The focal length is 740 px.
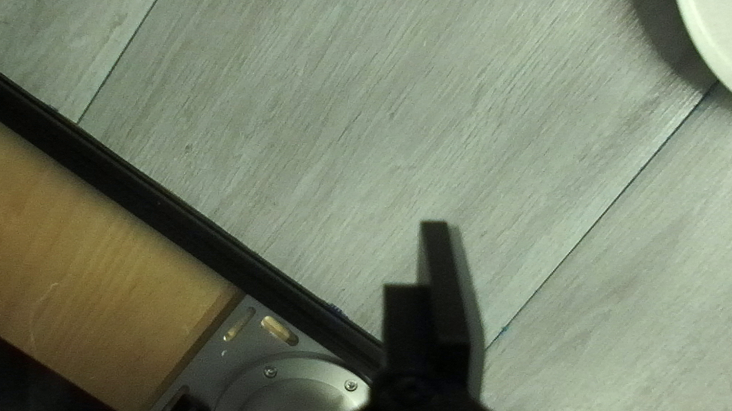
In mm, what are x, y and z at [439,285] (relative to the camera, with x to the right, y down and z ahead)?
(12, 13, 122)

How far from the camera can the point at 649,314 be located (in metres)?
0.500

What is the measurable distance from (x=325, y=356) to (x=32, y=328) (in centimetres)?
18.8

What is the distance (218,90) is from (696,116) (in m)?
0.302

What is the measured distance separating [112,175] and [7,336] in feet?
0.426

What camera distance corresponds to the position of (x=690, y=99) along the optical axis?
1.549 ft

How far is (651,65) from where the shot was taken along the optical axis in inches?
18.45

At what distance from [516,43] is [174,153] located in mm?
226

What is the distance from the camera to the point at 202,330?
0.464 meters

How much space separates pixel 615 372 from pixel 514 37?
0.238 meters

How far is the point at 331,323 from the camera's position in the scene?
480 mm

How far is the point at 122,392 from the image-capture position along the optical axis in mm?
475

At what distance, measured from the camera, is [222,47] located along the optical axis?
0.467 meters

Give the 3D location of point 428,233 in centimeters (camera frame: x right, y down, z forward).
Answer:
(1.1, 0.5, 13.4)

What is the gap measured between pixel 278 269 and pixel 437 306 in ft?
1.218

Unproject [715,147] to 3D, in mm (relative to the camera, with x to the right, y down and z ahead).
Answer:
(223, -37, 478)

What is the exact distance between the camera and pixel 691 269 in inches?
19.43

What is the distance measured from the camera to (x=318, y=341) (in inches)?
19.18
